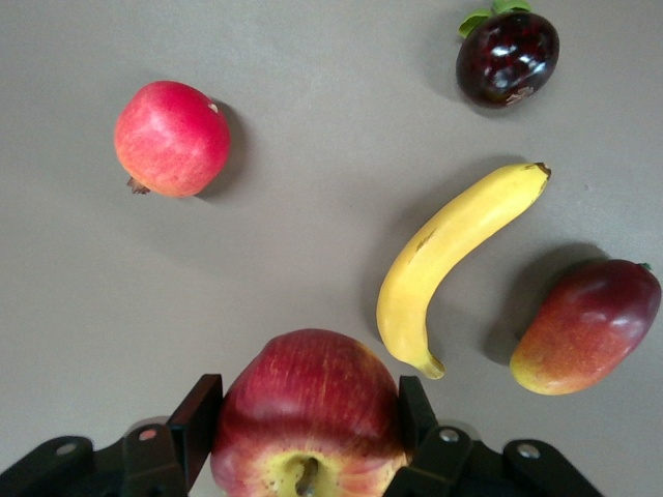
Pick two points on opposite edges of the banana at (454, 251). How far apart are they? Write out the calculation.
Physical size: about 16.7 cm
Edges: (397, 358), (500, 167)
Size in pixels = sqrt((500 - 397)^2 + (358 - 167)^2) = 217 px
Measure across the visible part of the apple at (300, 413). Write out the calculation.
Physical size: about 6.1 cm
Edges: (220, 413), (397, 413)
Size in pixels = 397 - 220 = 177 px
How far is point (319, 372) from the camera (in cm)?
13.4
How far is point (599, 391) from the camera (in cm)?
34.6
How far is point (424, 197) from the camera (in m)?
0.319
